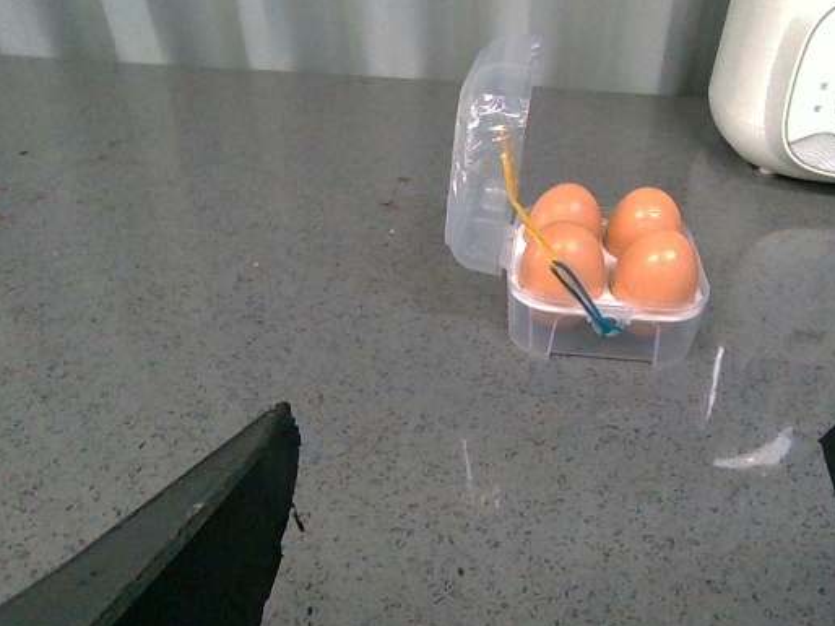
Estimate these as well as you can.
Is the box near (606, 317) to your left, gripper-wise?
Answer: no
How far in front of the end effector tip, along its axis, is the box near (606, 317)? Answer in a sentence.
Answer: The approach-axis offset between the TCP and the box near (606, 317) is 180 mm.
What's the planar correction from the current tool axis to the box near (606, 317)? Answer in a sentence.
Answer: In gripper coordinates, pointing the fingers straight at the box near (606, 317) calls for a shift of 39 mm to the right and 93 mm down.
